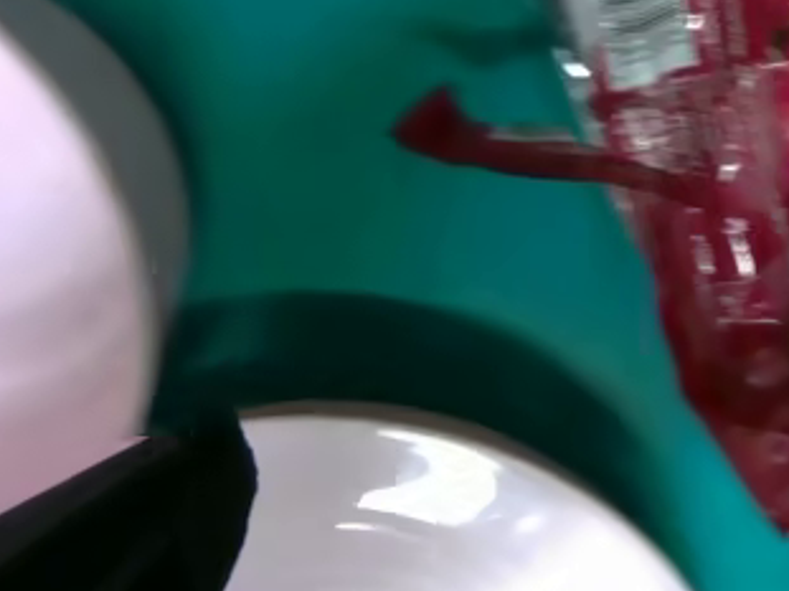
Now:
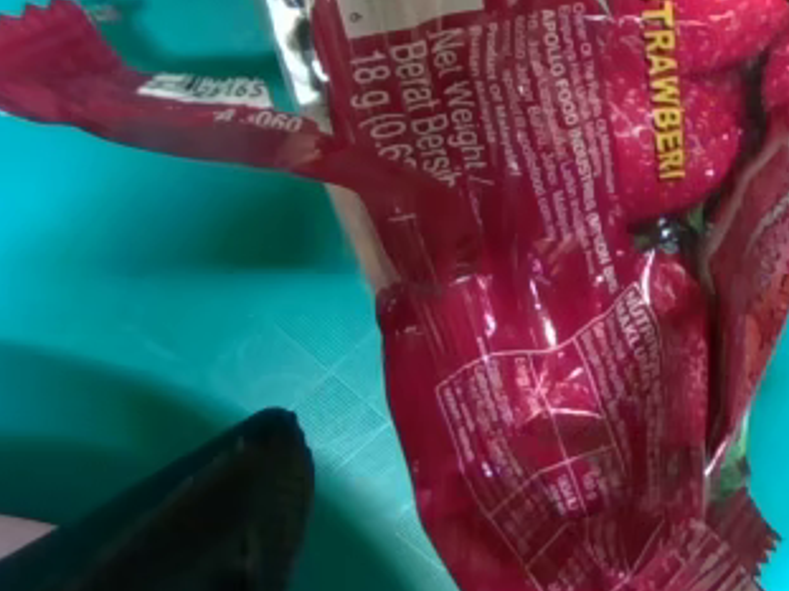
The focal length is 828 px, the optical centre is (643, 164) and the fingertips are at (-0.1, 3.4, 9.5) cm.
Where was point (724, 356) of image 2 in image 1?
out of view
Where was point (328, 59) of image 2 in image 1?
[602, 106]
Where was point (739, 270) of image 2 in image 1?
out of view
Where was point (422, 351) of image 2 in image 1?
[670, 287]
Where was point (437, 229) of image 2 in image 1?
[673, 208]
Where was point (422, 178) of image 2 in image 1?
[663, 176]
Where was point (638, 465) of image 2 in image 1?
out of view
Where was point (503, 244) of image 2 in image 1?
[713, 214]
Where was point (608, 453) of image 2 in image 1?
out of view
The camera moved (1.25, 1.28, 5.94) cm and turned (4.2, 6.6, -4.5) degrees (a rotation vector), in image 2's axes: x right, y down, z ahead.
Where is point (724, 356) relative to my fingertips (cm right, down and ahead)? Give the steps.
Match in image 1: out of view, so can't triangulate
Depth ≈ 9.9 cm
Right of the camera = (x - centre x) × depth / focal length = (724 - 643) × 9.9 / 828 = 1.0 cm
Down from the camera = (y - centre y) × depth / focal length = (356 - 164) × 9.9 / 828 = 2.3 cm
From the fingertips = (right, down, depth) - fingertips = (1.0, 2.3, 9.9) - (-0.1, 3.4, 9.5) = (1.1, -1.1, 0.4) cm
Between the fingers? maybe
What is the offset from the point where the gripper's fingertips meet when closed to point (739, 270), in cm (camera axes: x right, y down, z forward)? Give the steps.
Match in image 1: out of view, so can't triangulate
Depth ≈ 9.7 cm
Right of the camera = (x - centre x) × depth / focal length = (739 - 643) × 9.7 / 828 = 1.1 cm
Down from the camera = (y - centre y) × depth / focal length = (270 - 164) × 9.7 / 828 = 1.2 cm
From the fingertips = (right, down, depth) - fingertips = (1.1, 1.2, 9.7) - (-0.1, 3.4, 9.5) = (1.2, -2.2, 0.2) cm
Between the fingers? no
